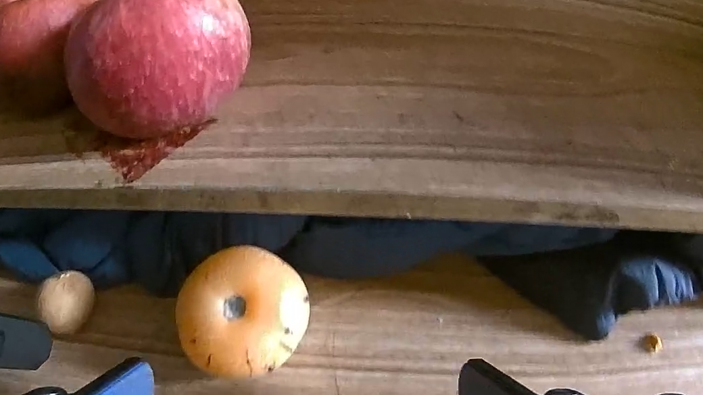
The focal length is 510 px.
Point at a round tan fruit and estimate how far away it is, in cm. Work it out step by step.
Location: (241, 307)
Edges: (176, 311), (309, 311)
Apparent size = 309 - 176 = 133 px
Real size ~ 4.7 cm
Depth = focal length * real size / apparent size = 510 * 4.7 / 133 = 18.0 cm
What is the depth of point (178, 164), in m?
0.171
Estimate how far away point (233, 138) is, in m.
0.175
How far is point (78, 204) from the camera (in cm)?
17.9
